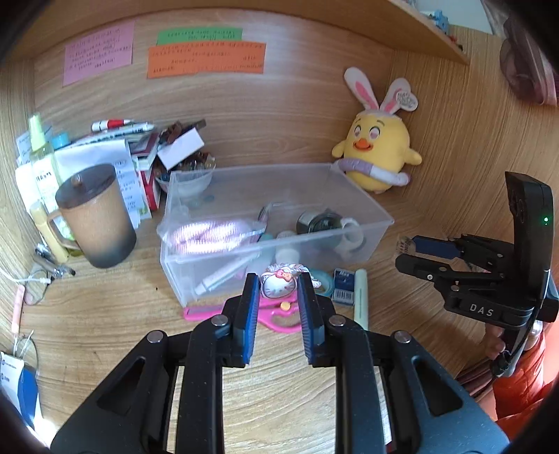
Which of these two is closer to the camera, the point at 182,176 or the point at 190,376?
the point at 190,376

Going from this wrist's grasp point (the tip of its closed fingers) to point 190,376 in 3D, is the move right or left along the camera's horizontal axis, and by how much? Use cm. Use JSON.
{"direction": "left", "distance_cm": 2.5}

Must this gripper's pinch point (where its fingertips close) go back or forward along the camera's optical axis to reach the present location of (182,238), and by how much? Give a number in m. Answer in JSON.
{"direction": "forward", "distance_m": 0.028}

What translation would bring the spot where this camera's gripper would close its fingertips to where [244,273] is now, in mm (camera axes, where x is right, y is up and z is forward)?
(-35, -12, 76)

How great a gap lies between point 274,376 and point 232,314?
126mm

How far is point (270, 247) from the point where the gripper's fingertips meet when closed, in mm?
62

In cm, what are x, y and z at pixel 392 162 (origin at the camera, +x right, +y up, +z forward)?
(22.0, 12.3, 36.3)

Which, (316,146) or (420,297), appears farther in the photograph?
(316,146)

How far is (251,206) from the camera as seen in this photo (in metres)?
0.345

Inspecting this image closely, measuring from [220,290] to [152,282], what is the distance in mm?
88

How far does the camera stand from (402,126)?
34.8 centimetres

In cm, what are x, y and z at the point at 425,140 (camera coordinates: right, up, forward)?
(31.7, 18.4, 35.9)

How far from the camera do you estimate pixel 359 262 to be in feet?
0.919

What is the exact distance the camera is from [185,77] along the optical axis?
0.276m

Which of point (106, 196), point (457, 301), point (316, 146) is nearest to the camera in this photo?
point (457, 301)

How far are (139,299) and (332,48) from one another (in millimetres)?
537

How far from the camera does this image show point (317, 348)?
2.66 inches

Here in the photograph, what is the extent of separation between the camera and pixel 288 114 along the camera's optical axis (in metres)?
0.395

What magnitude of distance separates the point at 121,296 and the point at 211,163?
0.812ft

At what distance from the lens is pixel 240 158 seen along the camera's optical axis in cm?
41.7

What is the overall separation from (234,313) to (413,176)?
487 mm

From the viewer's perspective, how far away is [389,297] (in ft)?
0.783

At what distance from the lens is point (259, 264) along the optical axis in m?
0.204

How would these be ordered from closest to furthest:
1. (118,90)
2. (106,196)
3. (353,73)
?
(106,196)
(118,90)
(353,73)

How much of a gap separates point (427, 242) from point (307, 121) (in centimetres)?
34.9

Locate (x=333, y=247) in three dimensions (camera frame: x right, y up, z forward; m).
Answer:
(0.059, -0.023, 0.227)

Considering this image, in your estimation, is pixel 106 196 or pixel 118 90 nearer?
pixel 106 196
